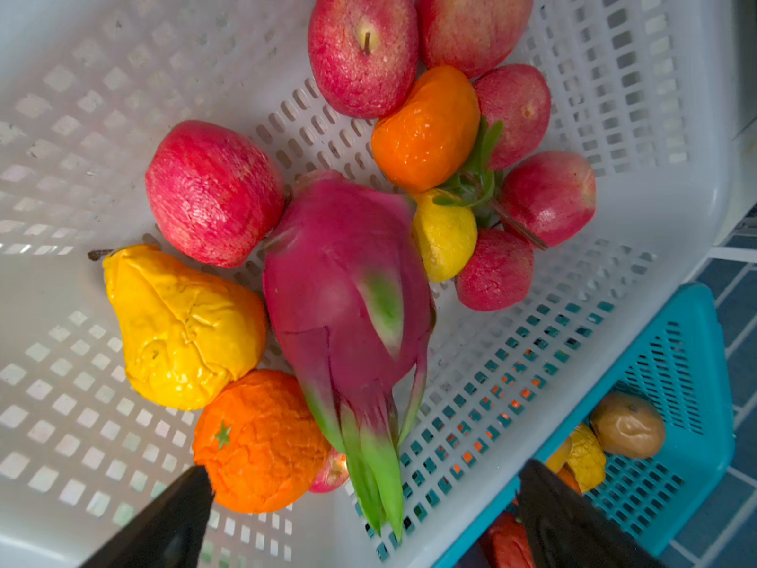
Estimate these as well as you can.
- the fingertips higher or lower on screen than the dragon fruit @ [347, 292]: lower
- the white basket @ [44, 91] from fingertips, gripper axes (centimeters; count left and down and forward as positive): +8.5, -9.5, +4.2
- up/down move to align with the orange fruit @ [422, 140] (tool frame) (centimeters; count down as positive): -8.1
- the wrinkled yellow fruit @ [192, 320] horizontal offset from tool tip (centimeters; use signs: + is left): +7.2
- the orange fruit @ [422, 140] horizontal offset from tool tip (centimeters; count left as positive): -3.4
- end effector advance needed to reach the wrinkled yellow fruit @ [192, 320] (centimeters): 6.1
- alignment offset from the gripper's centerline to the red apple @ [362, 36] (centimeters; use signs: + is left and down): -0.4, -12.1
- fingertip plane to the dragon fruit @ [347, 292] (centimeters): 5.3
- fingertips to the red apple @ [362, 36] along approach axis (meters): 0.116
